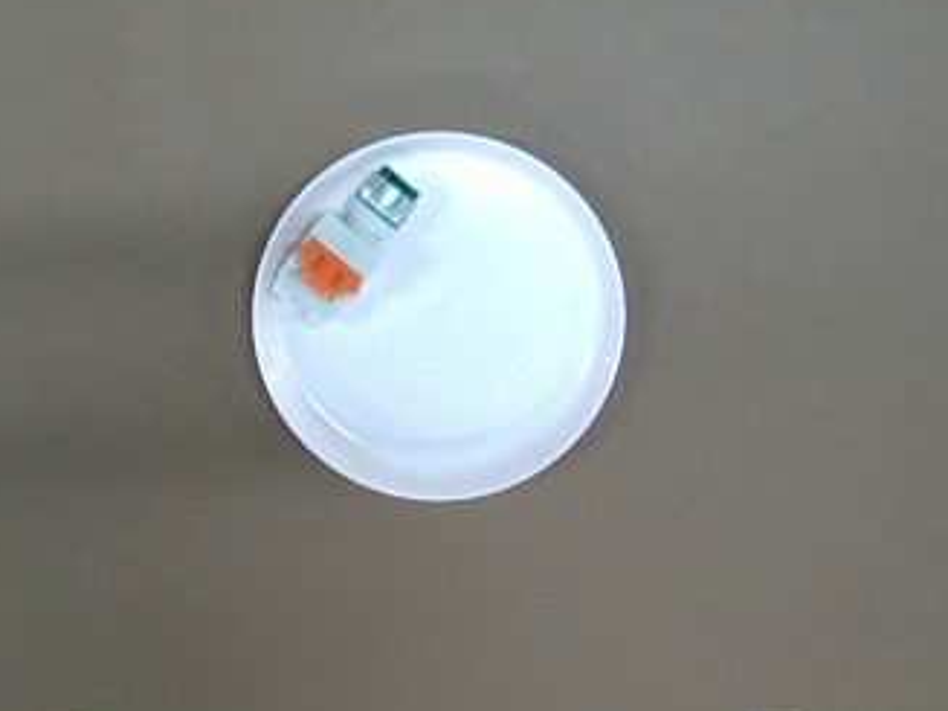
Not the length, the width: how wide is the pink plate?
The pink plate: about 186 millimeters.
